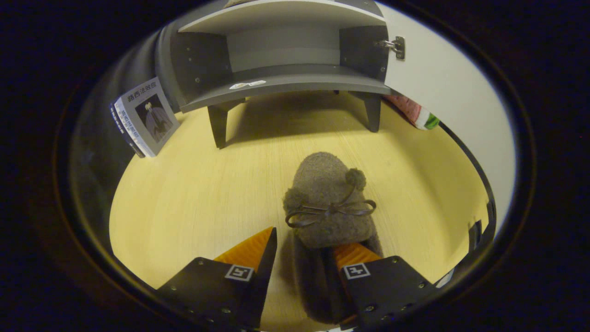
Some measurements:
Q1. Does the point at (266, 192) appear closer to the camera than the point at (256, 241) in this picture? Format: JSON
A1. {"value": false}

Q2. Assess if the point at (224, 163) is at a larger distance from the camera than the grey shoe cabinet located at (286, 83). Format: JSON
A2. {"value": true}

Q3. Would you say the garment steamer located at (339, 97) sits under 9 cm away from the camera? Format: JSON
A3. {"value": null}

